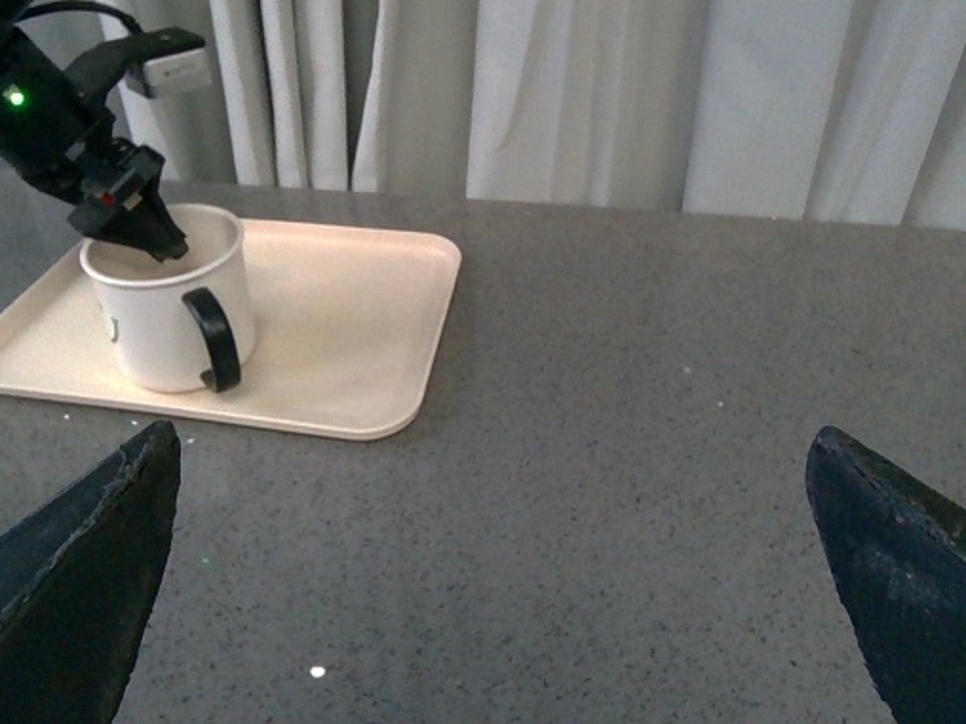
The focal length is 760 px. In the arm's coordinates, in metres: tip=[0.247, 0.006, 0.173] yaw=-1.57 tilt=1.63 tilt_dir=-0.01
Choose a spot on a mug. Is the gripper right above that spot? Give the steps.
Mug: at (179, 320)
Spot straight below the gripper: below the picture
Gap right in the picture ≈ -0.152 m
Gap up in the picture ≈ 0.288 m
Picture right, in the arm's axes = (cos(yaw), sin(yaw)) = (cos(-1.57), sin(-1.57)) = (0.001, -1.000)
Picture up, in the arm's axes = (-sin(yaw), cos(yaw)) = (1.000, 0.001)
Move = gap right * picture right + gap up * picture up = -0.152 * (0.001, -1.000) + 0.288 * (1.000, 0.001) = (0.288, 0.152) m
New position = tip + move = (0.247, 0.006) + (0.288, 0.152) = (0.535, 0.158) m
Length of the move = sqrt(0.288^2 + 0.152^2) = 0.326 m
Lined up (within 0.02 m)? 0.326 >= 0.02, so no
